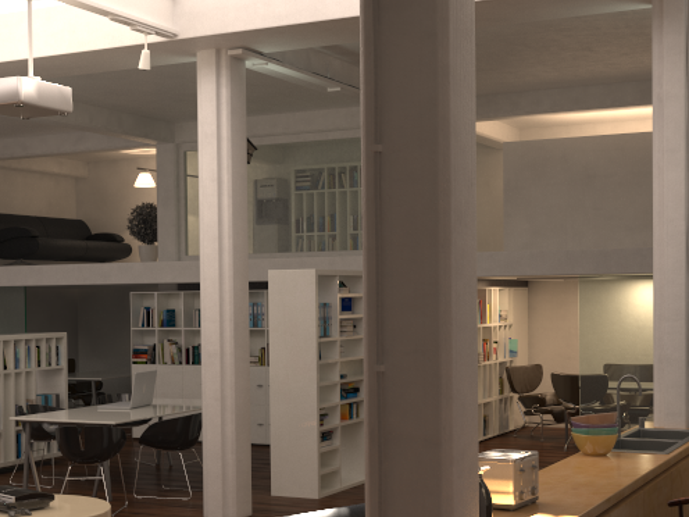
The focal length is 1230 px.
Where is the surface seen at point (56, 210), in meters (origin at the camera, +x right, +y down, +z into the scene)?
(-6.11, -1.01, 25.96)

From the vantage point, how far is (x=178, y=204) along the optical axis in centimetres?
2089

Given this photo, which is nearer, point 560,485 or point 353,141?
point 560,485

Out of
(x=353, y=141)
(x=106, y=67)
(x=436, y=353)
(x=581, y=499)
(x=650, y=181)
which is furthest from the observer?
(x=353, y=141)

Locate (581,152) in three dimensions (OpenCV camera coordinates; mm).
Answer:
(3488, -1555, 18501)

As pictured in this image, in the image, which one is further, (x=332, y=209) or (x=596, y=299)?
(x=332, y=209)

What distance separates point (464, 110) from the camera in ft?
17.9

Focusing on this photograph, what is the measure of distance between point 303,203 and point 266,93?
251 centimetres

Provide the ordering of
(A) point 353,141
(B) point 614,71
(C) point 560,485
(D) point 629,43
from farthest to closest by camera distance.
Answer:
1. (A) point 353,141
2. (B) point 614,71
3. (D) point 629,43
4. (C) point 560,485

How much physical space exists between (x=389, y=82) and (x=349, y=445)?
1084 centimetres

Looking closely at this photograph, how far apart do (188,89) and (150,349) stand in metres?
5.06

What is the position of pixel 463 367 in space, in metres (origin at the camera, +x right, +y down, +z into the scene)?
(0.52, 0.48, 5.38)

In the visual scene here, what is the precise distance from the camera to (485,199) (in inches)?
892

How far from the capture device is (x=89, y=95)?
17.8 metres

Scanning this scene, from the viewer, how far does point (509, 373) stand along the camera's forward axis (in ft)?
66.9

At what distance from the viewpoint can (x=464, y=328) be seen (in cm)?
540

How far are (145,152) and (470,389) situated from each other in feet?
65.8

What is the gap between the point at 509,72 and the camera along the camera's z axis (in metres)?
16.7

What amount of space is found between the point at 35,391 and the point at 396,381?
42.0 ft

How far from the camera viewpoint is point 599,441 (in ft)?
29.8

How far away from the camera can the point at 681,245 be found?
11000 millimetres

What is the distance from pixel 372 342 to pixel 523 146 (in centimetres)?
1390

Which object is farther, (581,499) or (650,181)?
(650,181)
